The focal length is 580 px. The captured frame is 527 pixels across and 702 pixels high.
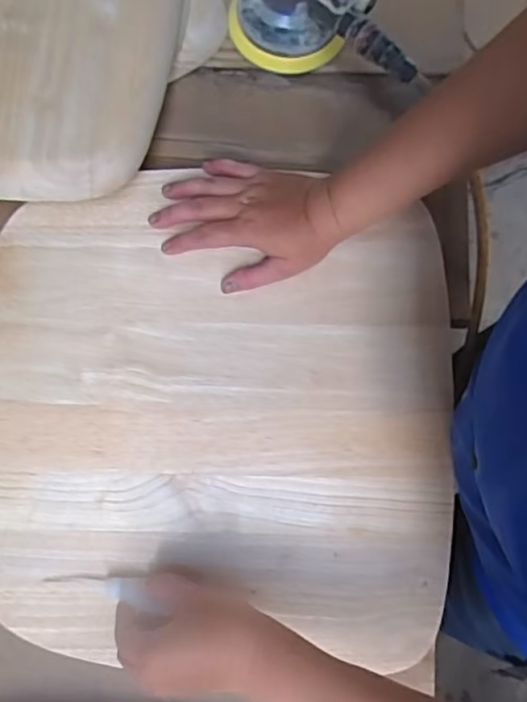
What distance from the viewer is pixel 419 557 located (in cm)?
49.8

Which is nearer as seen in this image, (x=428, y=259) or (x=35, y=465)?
(x=35, y=465)

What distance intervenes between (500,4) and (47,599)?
1683 millimetres

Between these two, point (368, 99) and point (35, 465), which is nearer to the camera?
point (35, 465)

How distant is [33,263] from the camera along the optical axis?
509 millimetres

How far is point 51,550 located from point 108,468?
83mm

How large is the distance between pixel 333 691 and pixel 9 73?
0.524 metres

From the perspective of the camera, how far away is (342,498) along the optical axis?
19.68 inches

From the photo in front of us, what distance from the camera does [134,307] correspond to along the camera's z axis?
511 millimetres

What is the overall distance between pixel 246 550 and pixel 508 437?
240 mm

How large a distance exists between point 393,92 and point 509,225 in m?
0.937

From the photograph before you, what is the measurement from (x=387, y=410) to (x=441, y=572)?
144 millimetres

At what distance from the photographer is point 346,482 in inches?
19.79

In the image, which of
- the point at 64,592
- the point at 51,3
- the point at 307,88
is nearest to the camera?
the point at 64,592

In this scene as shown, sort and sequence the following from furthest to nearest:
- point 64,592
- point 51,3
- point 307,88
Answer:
point 307,88
point 51,3
point 64,592

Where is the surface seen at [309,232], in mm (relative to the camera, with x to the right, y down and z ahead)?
(34, -95, 500)

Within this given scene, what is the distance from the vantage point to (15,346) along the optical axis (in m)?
0.491

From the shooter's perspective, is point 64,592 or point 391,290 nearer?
point 64,592

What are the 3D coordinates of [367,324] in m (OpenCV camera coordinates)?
(0.088, -0.020, 0.532)

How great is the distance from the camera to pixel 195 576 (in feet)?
1.543

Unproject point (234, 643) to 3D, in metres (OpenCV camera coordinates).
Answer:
(-0.021, 0.199, 0.377)

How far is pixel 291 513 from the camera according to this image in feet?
1.622

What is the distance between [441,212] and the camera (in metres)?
0.589
